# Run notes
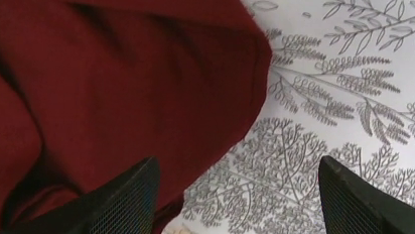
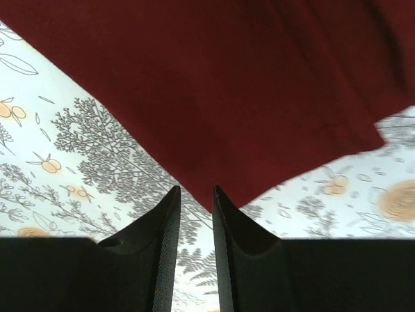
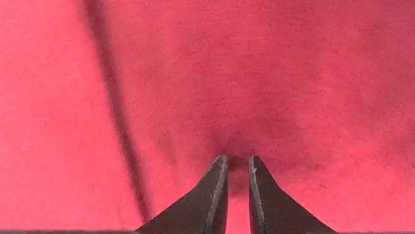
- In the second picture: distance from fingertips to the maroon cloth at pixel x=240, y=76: 6.4 centimeters
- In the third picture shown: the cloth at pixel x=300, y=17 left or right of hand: right
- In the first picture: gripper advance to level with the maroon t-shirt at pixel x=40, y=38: 5.2 centimeters
